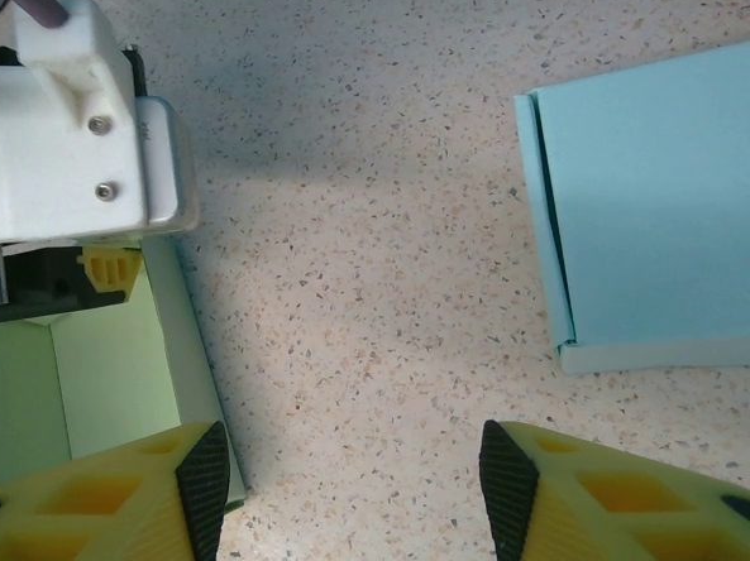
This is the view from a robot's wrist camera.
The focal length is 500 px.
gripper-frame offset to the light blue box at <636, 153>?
right by 9.9 cm, up by 3.1 cm and forward by 10.3 cm
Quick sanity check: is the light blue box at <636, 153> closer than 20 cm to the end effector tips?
yes
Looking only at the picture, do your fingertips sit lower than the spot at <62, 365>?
yes
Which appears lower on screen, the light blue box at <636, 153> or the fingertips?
the fingertips
